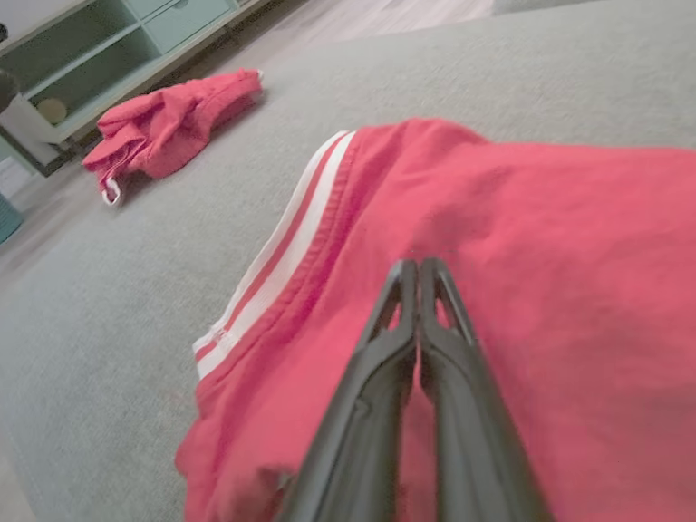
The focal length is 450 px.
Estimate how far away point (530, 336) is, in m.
0.111
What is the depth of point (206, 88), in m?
0.417
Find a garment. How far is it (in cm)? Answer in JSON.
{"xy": [157, 127], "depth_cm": 40.8}
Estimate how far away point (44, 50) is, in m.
1.694
